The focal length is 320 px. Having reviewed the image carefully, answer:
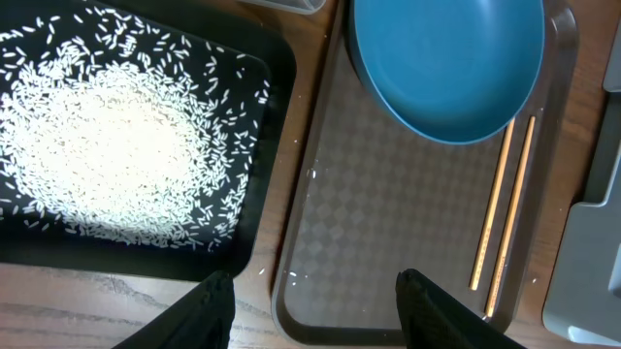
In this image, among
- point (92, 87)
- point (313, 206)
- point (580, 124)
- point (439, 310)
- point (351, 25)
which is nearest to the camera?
point (439, 310)

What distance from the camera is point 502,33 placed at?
0.313m

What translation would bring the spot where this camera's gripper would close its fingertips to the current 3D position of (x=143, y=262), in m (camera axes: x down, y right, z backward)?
(0.029, -0.121, -0.130)

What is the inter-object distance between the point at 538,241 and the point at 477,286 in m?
0.108

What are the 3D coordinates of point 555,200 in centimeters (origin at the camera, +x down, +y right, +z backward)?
(3.2, 30.9, -39.8)

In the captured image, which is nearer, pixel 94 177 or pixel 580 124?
pixel 94 177

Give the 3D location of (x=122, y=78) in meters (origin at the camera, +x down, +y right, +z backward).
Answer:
(-0.070, -0.138, -0.226)

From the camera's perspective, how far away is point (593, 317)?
36.2 centimetres

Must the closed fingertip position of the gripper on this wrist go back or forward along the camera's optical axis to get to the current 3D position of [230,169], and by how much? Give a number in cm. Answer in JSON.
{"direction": "forward", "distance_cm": 16.3}

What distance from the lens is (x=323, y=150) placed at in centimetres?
28.4

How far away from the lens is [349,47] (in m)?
0.281

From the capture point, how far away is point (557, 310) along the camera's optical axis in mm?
394

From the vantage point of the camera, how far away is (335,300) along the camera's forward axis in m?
0.303

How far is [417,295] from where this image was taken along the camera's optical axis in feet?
0.247

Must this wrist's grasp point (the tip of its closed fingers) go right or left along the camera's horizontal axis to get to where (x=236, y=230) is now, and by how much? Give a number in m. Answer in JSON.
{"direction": "left", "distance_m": 0.063}

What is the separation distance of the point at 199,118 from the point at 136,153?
0.053 meters

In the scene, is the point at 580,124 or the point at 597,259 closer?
the point at 597,259

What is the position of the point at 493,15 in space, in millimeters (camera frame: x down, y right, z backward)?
(-160, 180, -312)

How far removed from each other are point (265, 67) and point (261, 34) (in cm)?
3.5

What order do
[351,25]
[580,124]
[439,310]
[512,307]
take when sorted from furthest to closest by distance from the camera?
[580,124], [512,307], [351,25], [439,310]

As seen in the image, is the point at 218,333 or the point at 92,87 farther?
the point at 92,87

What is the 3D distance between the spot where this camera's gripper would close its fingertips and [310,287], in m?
0.210

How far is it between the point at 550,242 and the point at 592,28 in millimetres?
274

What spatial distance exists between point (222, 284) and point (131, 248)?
0.185 meters

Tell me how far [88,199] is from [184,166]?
7.0 centimetres

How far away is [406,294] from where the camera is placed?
0.082m

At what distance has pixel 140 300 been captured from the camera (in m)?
0.247
